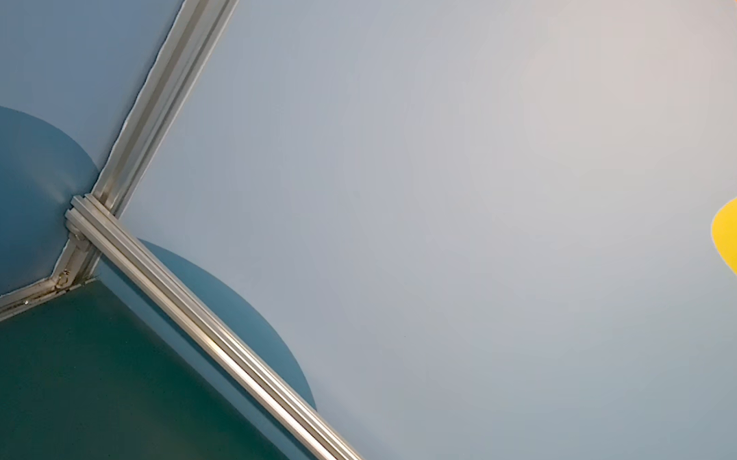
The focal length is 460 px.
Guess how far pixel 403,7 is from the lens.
19.6 inches.
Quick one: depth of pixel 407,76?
It's about 20.0 inches away.
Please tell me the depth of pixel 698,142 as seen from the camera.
The camera is 19.4 inches from pixel 698,142.
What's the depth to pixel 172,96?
20.2 inches or so.
